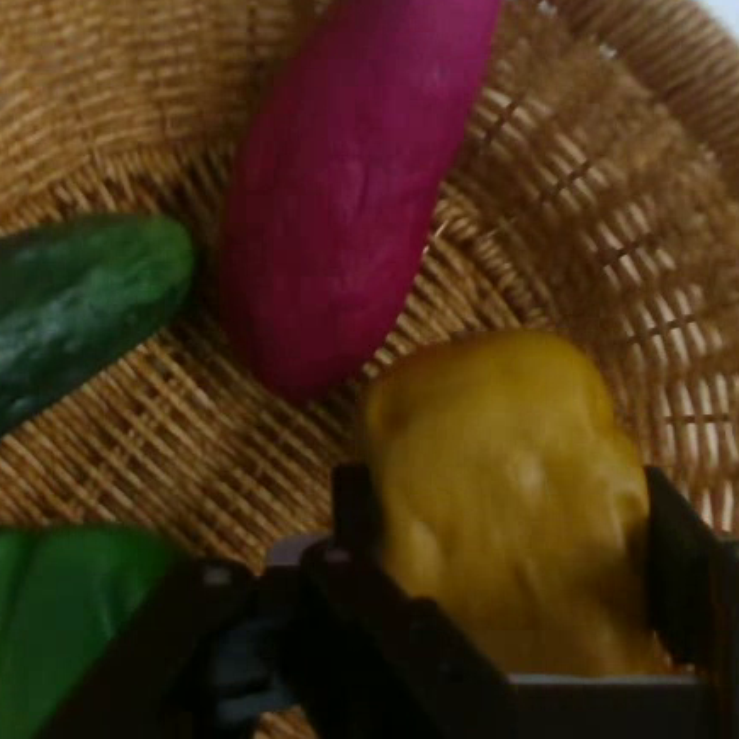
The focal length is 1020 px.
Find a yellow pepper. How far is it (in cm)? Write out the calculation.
Pixel: (513, 500)
Edge pixels: (383, 535), (648, 491)
Span in the image = sqrt((648 - 383)^2 + (535 - 491)^2) = 269 px
Actual span ≈ 4.2 cm
Distance from the camera = focal length * actual span / span in the image = 1020 * 4.2 / 269 = 15.9 cm
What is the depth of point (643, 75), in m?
0.216
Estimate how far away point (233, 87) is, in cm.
24.9
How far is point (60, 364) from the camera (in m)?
0.210
